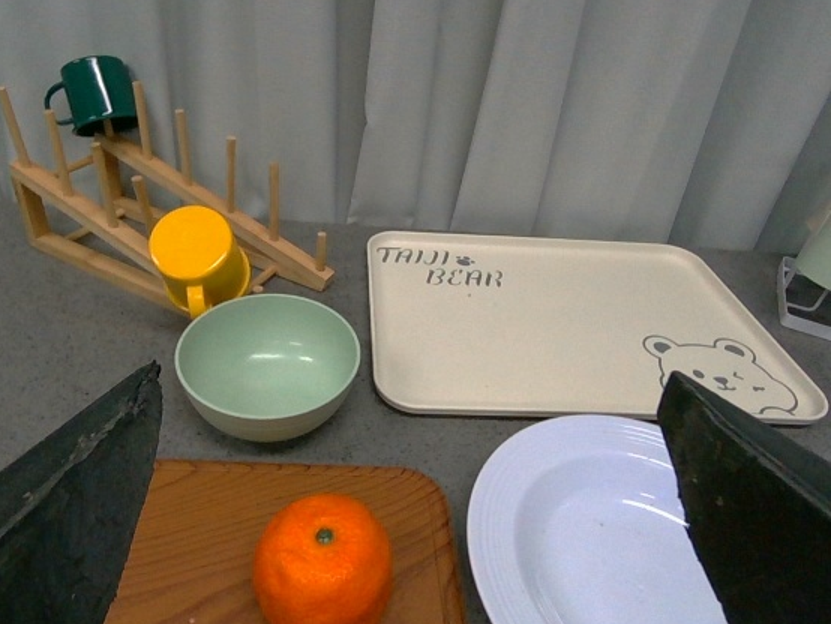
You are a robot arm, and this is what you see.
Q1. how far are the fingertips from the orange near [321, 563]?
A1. 226mm away.

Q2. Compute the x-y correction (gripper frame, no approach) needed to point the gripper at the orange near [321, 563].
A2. Go 24mm to the left and 199mm down.

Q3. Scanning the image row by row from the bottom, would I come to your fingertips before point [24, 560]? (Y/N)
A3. N.

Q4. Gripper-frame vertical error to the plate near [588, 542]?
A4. It's 278mm down in the gripper's frame.

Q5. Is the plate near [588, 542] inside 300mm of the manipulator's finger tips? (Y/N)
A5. N

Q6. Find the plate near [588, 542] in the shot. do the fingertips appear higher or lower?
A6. The fingertips are higher in the shot.

